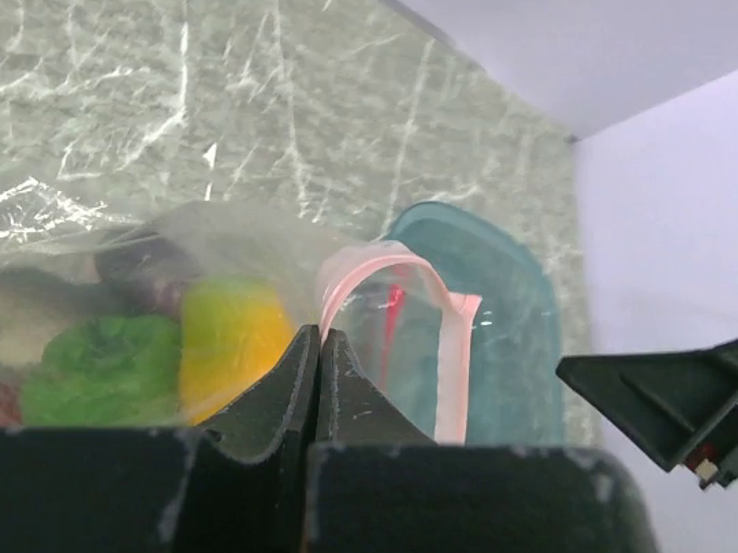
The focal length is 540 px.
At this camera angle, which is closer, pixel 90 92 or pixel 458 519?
pixel 458 519

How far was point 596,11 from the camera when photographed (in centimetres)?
67.9

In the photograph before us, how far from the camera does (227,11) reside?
499mm

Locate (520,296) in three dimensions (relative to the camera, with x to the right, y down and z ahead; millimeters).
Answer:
(193, 26, 694)

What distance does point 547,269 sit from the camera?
29.90 inches

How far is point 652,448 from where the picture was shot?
275 mm

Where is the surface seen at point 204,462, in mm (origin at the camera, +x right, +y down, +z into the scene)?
(-12, 14, 39)

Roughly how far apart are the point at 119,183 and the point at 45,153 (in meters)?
0.052

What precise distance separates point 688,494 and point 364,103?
0.645 m

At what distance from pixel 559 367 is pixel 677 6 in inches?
23.15

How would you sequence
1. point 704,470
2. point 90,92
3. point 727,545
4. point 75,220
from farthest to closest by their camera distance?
point 727,545
point 90,92
point 75,220
point 704,470

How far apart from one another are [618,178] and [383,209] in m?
0.487

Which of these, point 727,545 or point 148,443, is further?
point 727,545

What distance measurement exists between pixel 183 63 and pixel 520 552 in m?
0.500

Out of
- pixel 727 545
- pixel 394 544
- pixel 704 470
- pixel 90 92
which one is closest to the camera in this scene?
pixel 394 544

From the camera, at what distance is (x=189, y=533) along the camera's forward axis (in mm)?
37

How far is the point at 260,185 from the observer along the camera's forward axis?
477mm

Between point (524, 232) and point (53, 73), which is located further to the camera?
point (524, 232)

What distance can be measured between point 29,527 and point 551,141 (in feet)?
2.995

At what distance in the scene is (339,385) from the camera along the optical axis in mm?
100

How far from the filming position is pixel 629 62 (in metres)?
0.758

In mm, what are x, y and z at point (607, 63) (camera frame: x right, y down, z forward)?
(336, -301, 763)

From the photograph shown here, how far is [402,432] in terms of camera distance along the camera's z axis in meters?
0.079
